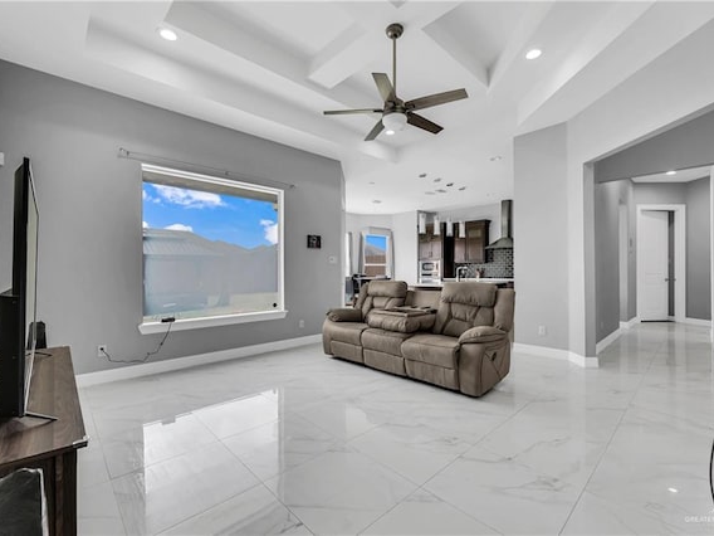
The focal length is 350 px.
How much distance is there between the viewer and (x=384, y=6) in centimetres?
254

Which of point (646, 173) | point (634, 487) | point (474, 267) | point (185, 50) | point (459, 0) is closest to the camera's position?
point (634, 487)

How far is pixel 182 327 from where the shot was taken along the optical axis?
3.92m

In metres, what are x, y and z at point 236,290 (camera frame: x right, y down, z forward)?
(-1.55, 0.28, 4.49)

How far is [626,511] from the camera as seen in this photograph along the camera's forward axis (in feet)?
5.39

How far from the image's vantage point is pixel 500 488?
1.81 metres

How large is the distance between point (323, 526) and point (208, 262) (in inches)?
133

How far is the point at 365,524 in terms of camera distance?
1.56 meters

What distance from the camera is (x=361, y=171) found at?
6212 mm

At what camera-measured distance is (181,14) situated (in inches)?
110

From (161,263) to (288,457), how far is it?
2.75m

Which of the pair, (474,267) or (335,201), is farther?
(474,267)

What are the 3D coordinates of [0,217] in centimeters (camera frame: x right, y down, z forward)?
(-295, -42, 288)

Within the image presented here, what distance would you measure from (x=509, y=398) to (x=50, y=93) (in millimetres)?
4925

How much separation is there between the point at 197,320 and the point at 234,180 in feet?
5.78

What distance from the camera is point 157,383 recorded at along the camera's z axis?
345cm

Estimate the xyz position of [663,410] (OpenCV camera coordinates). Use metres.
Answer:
(2.40, 1.12, 2.77)

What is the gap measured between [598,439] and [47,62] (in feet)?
16.9

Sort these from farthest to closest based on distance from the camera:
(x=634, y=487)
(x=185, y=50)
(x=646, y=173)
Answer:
(x=646, y=173) > (x=185, y=50) > (x=634, y=487)

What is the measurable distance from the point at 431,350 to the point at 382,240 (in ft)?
25.8

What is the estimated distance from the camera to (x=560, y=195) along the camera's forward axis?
4316 millimetres

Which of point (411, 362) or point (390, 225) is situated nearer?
point (411, 362)
